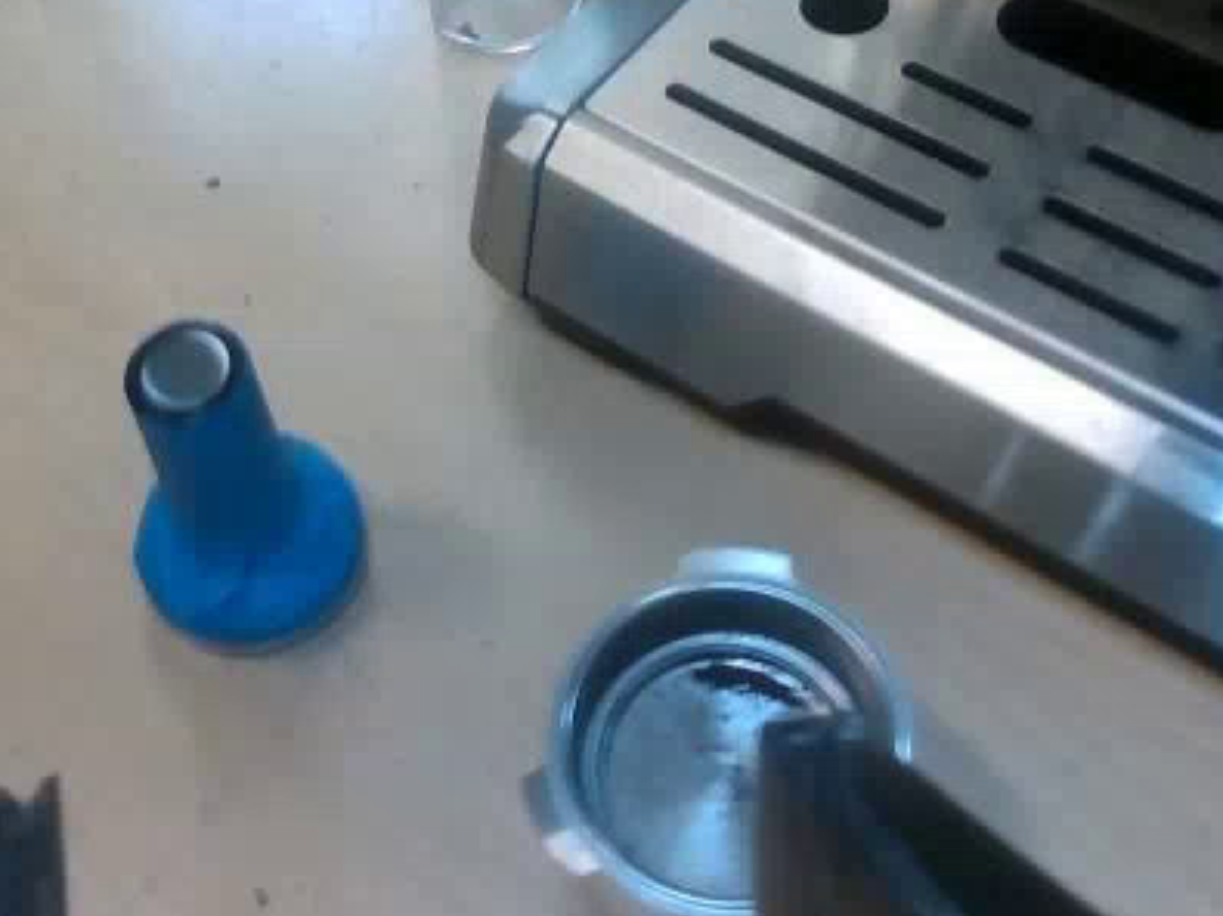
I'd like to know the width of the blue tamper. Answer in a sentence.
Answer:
The estimated width of the blue tamper is 44 mm.
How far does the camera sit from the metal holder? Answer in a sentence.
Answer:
Along the camera's viewing axis, the metal holder is 330 mm out.
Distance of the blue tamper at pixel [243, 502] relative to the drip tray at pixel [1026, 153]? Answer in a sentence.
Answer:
From the drip tray to the blue tamper it is 170 mm.
